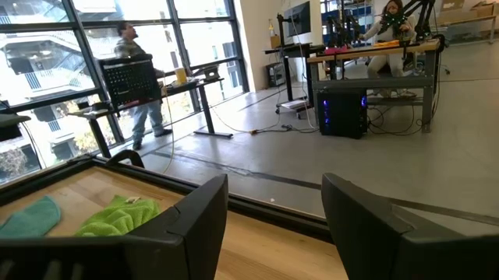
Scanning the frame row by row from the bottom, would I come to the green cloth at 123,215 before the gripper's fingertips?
Yes
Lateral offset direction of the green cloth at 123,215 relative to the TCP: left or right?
Left
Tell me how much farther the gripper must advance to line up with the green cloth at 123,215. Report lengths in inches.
About 9.0 inches
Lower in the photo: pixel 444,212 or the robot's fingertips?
Pixel 444,212
